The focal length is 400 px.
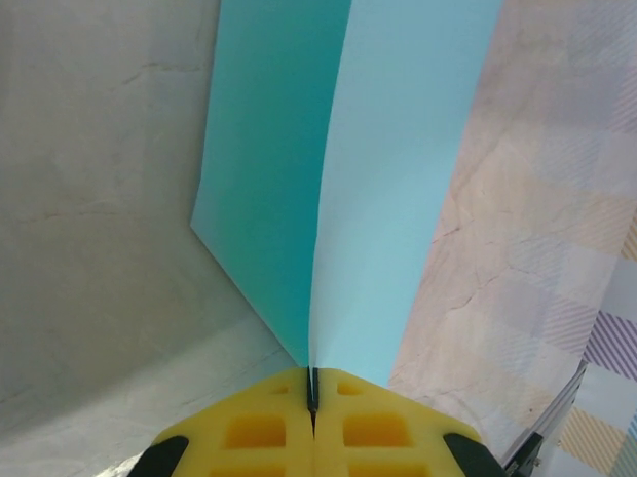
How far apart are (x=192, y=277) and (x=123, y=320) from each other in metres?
0.02

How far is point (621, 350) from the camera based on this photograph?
2.021 feet

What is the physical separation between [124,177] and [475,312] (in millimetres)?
204

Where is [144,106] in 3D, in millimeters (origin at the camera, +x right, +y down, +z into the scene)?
(-33, -25, 75)

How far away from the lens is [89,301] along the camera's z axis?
79 mm

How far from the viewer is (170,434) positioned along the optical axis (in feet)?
0.20

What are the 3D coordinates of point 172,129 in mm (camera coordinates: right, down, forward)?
(-29, -22, 80)

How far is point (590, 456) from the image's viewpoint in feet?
2.18

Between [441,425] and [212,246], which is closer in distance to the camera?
[441,425]

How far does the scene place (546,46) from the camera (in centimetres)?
18.9

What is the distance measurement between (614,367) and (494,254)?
57.4 cm

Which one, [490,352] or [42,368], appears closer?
[42,368]

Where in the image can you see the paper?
(399, 146)

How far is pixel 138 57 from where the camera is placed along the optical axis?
0.235 ft

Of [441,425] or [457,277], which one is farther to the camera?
[457,277]

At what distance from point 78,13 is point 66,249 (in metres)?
0.04

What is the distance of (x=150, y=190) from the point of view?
0.08 metres

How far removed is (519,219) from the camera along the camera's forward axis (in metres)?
0.23
